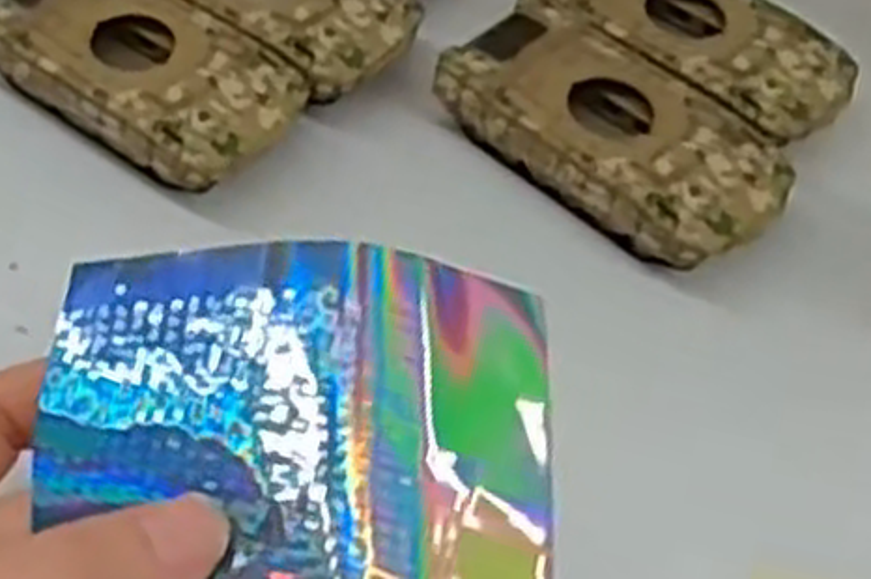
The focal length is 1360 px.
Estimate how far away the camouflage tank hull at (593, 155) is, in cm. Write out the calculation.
Opposite edges: (475, 38), (759, 233)
True size ≈ 9.8 cm
Apparent size = sqrt((759 - 475)^2 + (233 - 38)^2) = 345 px
Depth = focal length * true size / apparent size = 1360 * 9.8 / 345 = 38.6 cm
